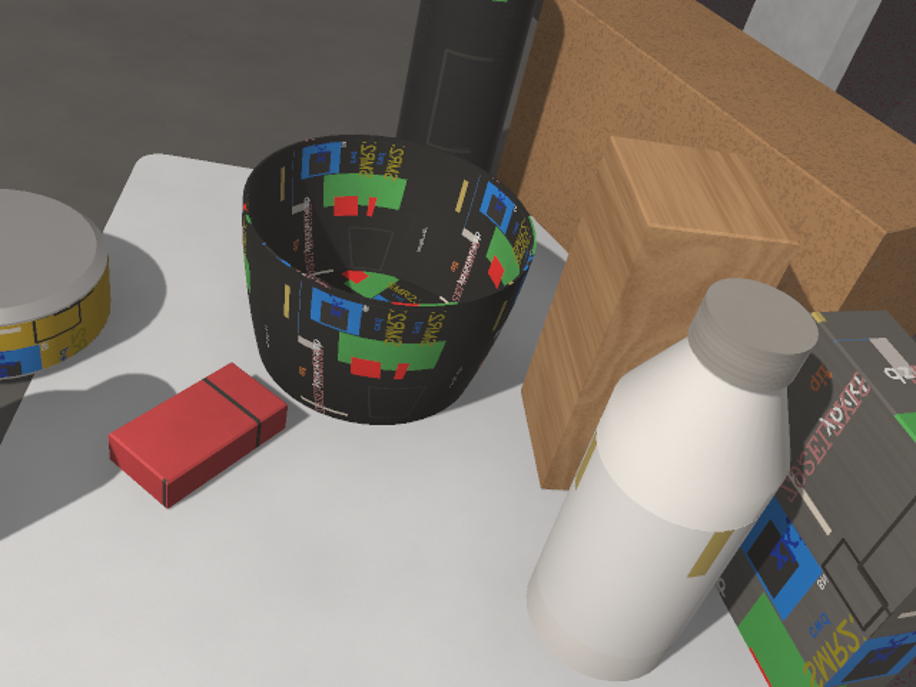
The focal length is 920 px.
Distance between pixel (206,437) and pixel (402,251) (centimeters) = 14.4
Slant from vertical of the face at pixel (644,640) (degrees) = 0
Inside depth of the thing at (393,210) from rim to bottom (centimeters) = 6.7
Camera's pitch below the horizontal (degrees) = 40
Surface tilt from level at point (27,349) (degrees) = 90
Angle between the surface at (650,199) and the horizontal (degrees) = 0
